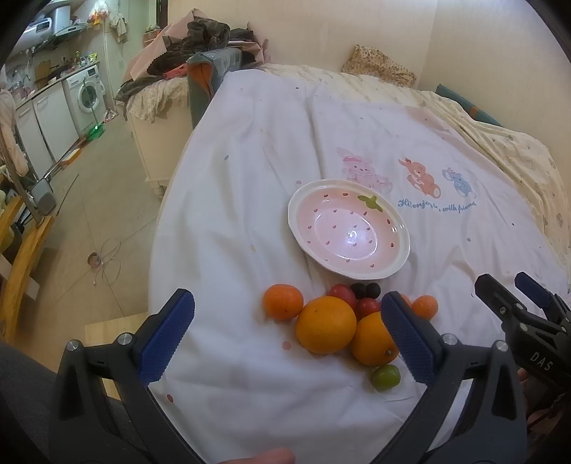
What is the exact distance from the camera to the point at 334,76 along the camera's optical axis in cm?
93.9

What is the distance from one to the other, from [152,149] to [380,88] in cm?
118.9

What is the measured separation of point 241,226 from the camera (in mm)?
280

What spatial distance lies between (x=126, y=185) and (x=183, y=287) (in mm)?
1209

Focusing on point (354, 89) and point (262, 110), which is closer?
point (262, 110)

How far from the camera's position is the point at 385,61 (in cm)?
120.0

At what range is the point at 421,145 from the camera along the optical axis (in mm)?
573

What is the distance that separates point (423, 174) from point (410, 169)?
3.8cm

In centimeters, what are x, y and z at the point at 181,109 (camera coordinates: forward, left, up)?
(64.0, 38.0, 42.9)

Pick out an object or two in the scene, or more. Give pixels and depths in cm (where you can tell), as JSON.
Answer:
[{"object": "green grape", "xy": [385, 377], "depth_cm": 17.1}, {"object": "floor", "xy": [89, 214]}, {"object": "pink strawberry-pattern plate", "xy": [400, 228], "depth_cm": 33.0}, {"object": "washing machine", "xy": [86, 93]}]

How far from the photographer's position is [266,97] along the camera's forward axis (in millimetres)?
591

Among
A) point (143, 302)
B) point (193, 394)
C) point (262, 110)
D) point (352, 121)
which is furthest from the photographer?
point (143, 302)

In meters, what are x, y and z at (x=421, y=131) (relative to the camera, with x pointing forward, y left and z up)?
(0.663, -0.514, 0.374)

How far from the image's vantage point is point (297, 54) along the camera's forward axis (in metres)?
1.219

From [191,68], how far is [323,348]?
22.71 inches

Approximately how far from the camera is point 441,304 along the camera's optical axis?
0.251 metres

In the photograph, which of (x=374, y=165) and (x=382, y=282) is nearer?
(x=382, y=282)

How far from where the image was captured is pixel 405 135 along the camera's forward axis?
0.604 metres
